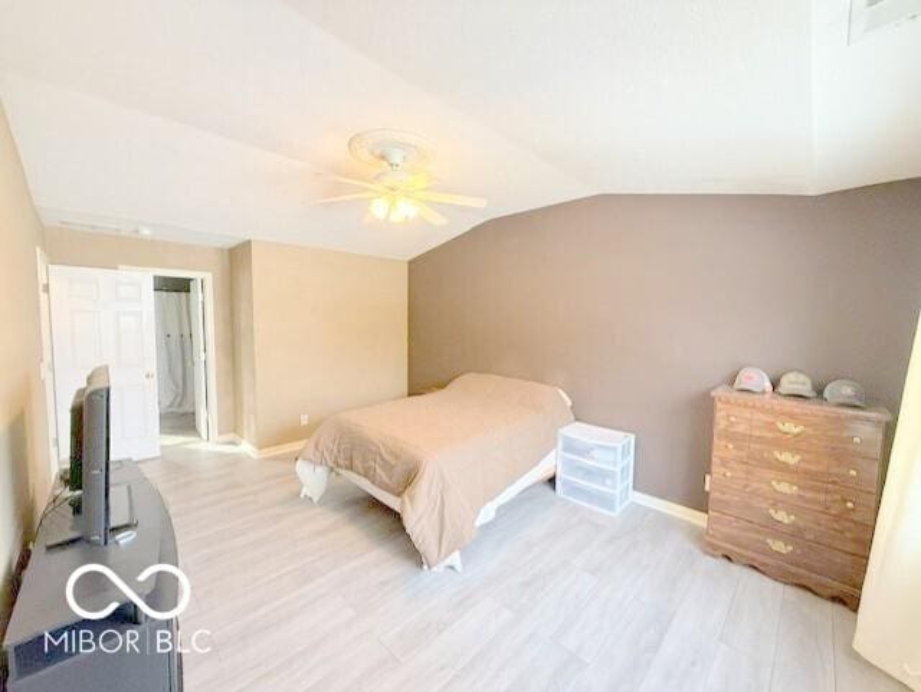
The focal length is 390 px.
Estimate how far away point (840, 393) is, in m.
2.141
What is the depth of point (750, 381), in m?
2.432
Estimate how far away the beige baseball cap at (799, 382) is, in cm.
229.5
